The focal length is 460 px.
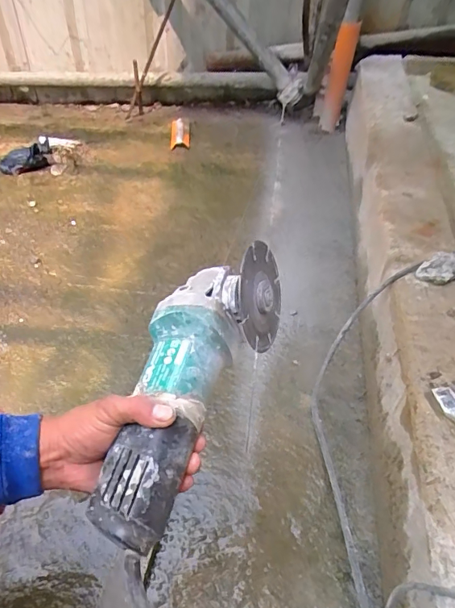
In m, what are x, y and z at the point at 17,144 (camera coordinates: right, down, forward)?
(-0.672, -0.494, 1.481)

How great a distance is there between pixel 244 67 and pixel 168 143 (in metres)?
0.34

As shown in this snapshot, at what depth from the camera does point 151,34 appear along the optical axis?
1.48 metres

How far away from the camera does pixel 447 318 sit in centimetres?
72.3

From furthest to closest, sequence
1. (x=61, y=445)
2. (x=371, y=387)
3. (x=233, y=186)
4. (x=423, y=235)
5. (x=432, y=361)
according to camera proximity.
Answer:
(x=233, y=186) > (x=423, y=235) > (x=371, y=387) > (x=432, y=361) > (x=61, y=445)

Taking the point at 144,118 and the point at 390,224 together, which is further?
the point at 144,118

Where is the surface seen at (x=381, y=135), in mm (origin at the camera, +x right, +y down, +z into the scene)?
(328, -357, 1125)

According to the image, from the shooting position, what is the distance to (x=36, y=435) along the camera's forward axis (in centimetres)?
33.3

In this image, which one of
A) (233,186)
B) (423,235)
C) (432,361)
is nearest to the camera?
(432,361)

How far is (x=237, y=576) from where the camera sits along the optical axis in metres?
0.60

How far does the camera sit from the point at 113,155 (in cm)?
143.9

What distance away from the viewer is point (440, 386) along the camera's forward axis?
24.75 inches

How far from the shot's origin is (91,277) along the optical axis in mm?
1050

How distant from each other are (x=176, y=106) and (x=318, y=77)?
48.4 cm

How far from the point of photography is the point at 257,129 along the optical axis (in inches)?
59.62

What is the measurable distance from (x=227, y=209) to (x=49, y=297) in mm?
495

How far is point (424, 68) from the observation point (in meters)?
1.35

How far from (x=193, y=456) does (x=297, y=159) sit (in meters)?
1.21

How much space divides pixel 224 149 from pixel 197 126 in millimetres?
153

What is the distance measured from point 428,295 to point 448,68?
33.76 inches

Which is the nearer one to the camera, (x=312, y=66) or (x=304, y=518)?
(x=304, y=518)

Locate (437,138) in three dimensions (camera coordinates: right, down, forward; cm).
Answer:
(43.7, -33.7, 110.2)

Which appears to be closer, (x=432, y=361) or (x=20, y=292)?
(x=432, y=361)
